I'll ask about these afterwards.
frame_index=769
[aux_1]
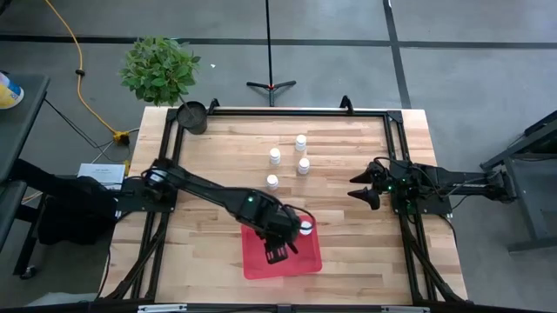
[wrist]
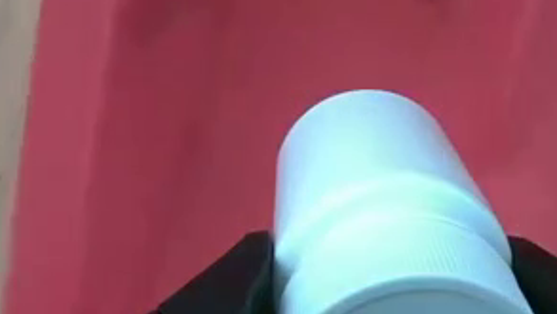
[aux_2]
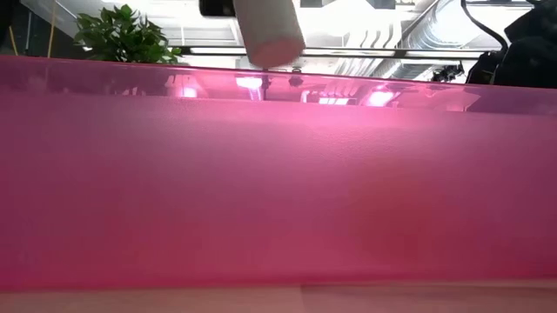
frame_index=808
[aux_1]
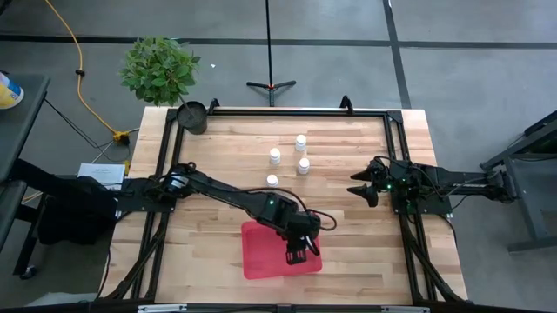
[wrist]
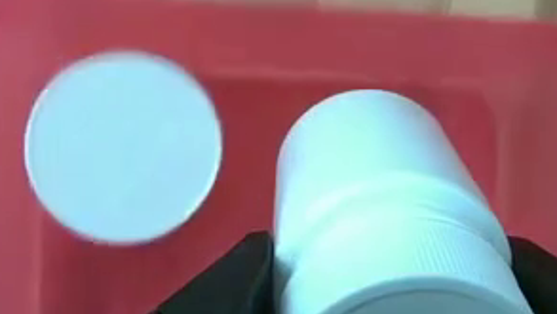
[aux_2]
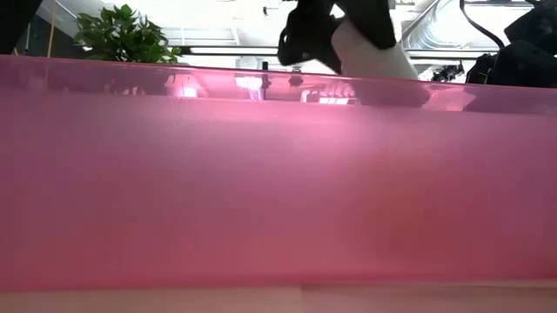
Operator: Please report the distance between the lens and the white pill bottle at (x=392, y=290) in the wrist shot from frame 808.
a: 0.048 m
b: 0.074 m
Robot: b
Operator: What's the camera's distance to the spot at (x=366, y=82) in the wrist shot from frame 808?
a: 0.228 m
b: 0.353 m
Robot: a
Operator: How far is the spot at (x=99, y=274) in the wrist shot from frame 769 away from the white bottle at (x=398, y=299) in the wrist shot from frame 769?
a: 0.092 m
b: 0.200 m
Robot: b
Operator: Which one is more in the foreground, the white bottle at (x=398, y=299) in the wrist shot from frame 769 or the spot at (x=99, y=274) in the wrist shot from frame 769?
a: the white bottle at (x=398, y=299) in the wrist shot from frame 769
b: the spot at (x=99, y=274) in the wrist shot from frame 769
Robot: a
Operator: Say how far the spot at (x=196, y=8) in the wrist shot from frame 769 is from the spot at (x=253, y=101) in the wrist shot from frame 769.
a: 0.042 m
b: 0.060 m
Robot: a
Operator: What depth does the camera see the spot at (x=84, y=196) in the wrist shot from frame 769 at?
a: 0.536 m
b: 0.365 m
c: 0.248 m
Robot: c
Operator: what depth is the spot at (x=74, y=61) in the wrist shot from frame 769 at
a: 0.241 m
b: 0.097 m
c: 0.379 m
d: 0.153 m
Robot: a
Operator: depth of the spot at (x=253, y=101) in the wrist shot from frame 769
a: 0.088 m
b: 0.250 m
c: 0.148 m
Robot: b
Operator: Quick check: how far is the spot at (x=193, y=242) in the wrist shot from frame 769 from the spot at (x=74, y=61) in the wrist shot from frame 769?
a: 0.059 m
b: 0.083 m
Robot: b
